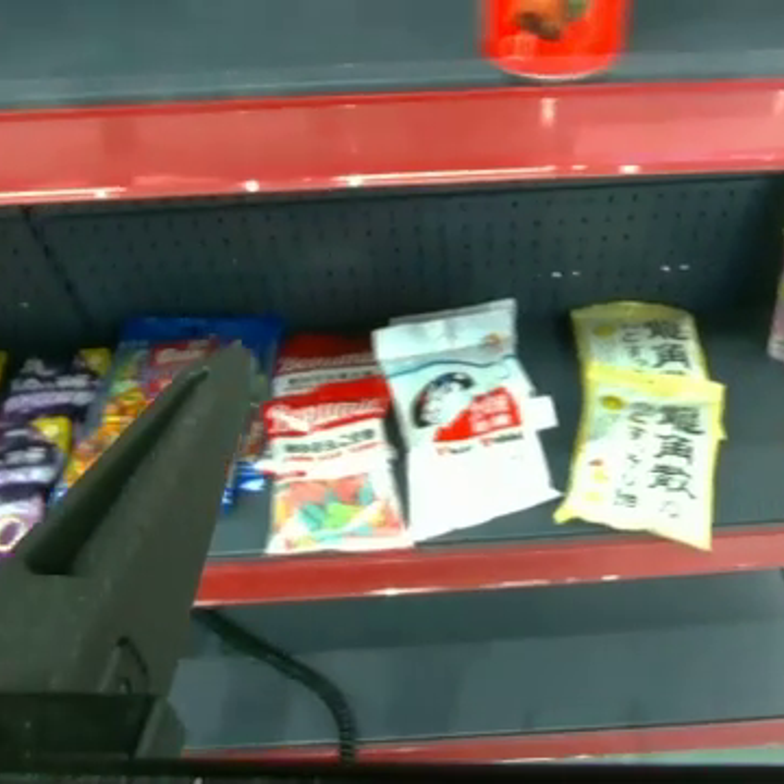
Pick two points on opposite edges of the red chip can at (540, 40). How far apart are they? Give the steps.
Physical size ≈ 6.2 cm
Edges: (484, 40), (621, 40)
Size in the image = 621 - 484 = 137 px
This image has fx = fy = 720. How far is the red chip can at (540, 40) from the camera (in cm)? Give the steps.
Depth = focal length * physical size / size in the image = 720 * 6.2 / 137 = 32.6 cm
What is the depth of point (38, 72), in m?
0.338
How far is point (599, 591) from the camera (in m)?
1.022
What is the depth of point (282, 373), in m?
0.762
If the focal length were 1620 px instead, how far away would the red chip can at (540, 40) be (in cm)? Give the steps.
Depth = focal length * physical size / size in the image = 1620 * 6.2 / 137 = 73.3 cm
